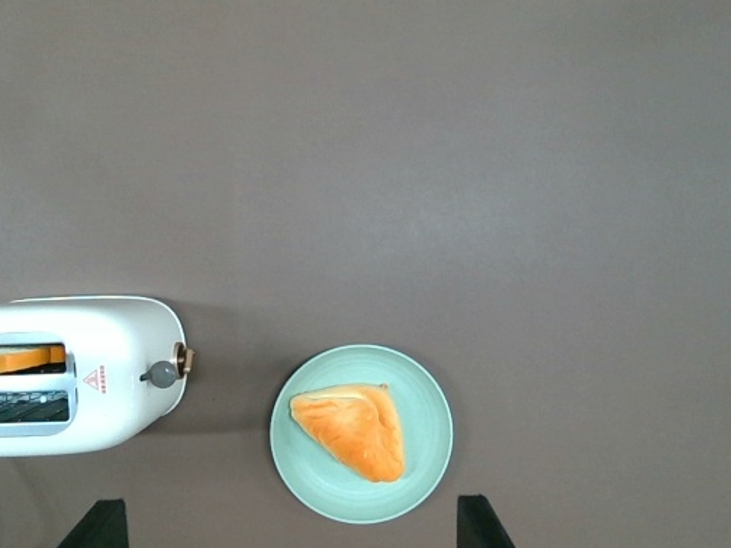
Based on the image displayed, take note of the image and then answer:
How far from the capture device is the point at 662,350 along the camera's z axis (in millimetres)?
647

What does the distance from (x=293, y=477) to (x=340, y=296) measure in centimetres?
20.9

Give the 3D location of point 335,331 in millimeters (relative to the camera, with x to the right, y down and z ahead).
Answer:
(-34, 65, 627)

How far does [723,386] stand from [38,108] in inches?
32.89

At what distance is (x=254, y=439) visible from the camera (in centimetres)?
62.1

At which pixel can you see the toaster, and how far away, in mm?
(110, 373), 454 mm

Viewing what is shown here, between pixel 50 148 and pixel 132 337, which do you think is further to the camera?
pixel 50 148

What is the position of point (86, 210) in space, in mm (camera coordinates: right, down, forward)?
(-314, -71, 613)

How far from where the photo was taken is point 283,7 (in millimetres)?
626

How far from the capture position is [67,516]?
23.92 inches

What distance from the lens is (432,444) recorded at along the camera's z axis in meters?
0.622

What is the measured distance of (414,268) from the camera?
632 millimetres

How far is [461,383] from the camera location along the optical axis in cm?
63.4

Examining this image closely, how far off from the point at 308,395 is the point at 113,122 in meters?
0.373

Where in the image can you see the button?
(163, 373)

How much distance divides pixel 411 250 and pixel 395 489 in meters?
0.269

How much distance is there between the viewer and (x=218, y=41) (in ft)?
2.041

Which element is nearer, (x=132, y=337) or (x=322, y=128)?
(x=132, y=337)
